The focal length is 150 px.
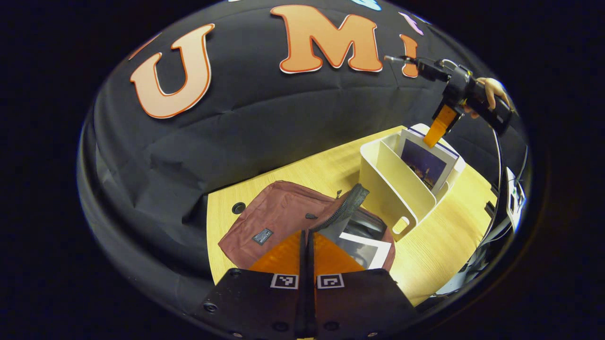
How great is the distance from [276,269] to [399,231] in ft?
1.393

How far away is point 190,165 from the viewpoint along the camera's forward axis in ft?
1.316

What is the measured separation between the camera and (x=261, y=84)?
1.058 ft

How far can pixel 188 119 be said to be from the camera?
0.988 ft

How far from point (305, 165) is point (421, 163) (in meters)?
0.427

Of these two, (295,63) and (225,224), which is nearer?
(295,63)

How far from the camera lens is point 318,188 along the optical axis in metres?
0.519

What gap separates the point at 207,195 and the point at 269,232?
14.97 inches

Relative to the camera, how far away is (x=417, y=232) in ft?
1.055

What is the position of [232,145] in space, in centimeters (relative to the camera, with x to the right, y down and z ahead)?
(-21.4, -9.7, 42.7)

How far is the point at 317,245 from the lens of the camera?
11.2cm

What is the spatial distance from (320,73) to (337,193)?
430 millimetres

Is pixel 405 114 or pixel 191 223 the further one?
pixel 405 114

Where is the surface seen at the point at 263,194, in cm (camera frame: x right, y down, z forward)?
(-10.4, 6.7, 40.2)

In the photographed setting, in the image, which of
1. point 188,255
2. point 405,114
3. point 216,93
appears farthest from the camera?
point 405,114

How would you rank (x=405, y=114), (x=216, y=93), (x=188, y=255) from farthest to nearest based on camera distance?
(x=405, y=114) > (x=188, y=255) > (x=216, y=93)

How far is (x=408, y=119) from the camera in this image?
2.162 feet

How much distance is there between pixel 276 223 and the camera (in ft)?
1.172

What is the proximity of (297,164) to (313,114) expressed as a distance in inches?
9.68

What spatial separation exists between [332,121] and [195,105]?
1.460 feet

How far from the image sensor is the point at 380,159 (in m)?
0.409

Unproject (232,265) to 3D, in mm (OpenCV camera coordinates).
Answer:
(-206, 315, 339)

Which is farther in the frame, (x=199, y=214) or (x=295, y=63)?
(x=199, y=214)
